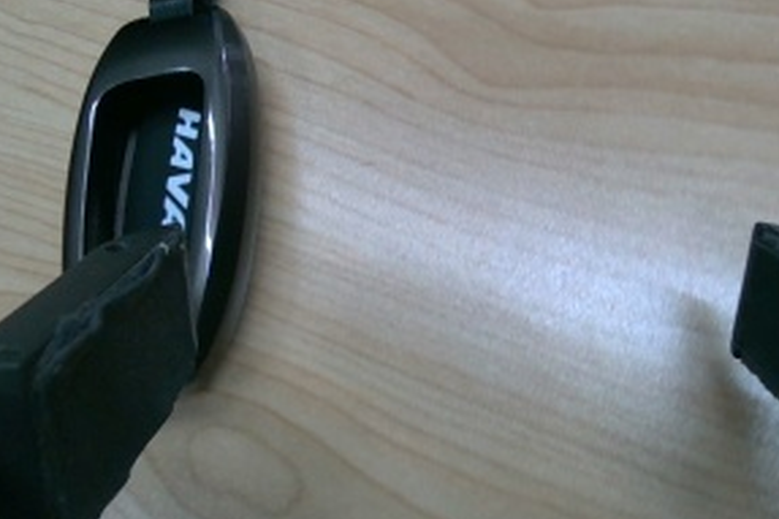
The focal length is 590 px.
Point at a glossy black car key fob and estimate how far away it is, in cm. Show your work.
Pixel: (161, 169)
Opposite edges: (80, 116), (254, 128)
Size in the image = sqrt((254 - 80)**2 + (128 - 116)**2) = 174 px
Physical size ~ 3.8 cm
Depth = focal length * physical size / size in the image = 590 * 3.8 / 174 = 12.9 cm
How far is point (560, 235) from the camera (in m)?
0.120
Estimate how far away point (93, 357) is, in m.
0.064
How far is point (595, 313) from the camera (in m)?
0.113
